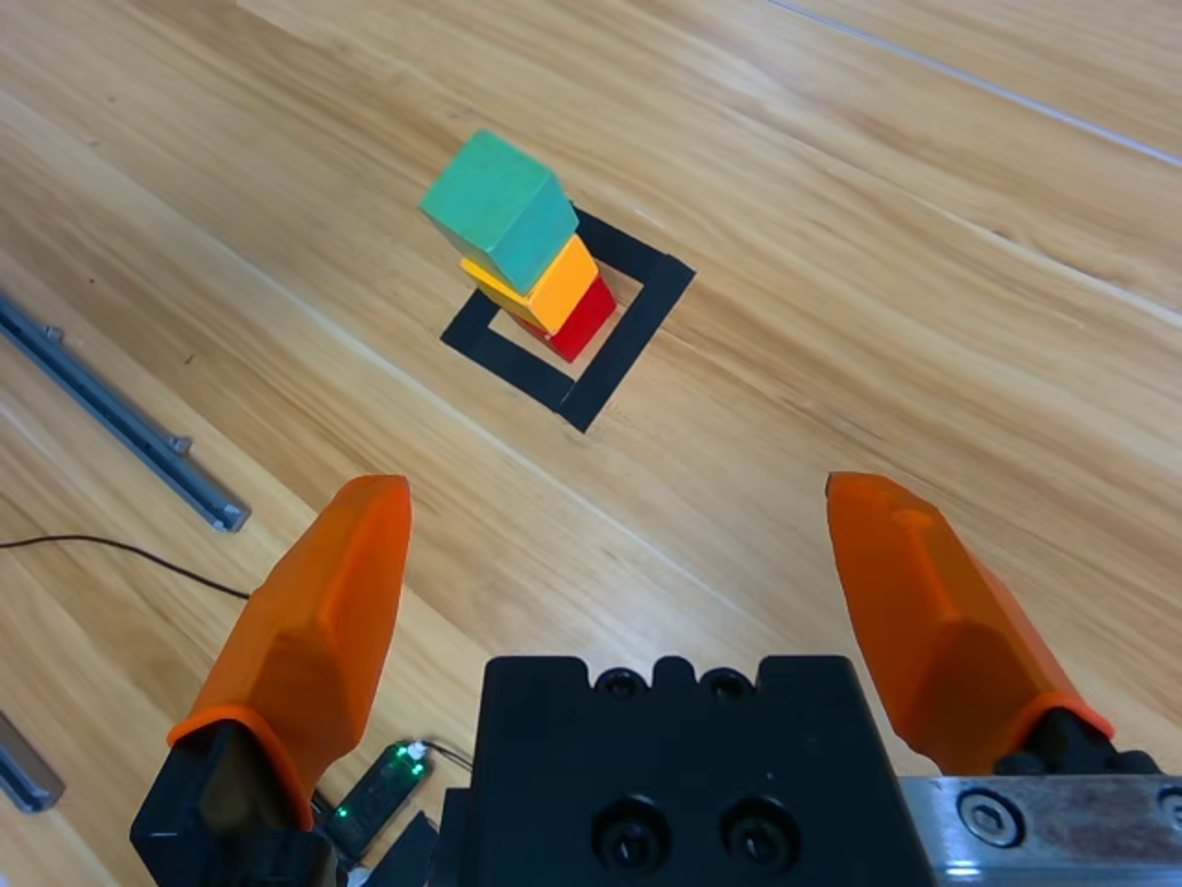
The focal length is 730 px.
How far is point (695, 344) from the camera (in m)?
0.369
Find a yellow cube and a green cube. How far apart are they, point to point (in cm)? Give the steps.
Yellow cube: at (573, 272), depth ~ 32.1 cm
Green cube: at (499, 204), depth ~ 27.3 cm
Gap across the image ~ 3.0 cm
Depth gap = 32.1 - 27.3 = 4.8 cm
Total distance = sqrt(gap across the image**2 + depth gap**2) = sqrt(3.0**2 + 4.8**2) = 5.7 cm
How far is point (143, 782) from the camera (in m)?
0.395
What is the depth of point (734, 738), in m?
0.079
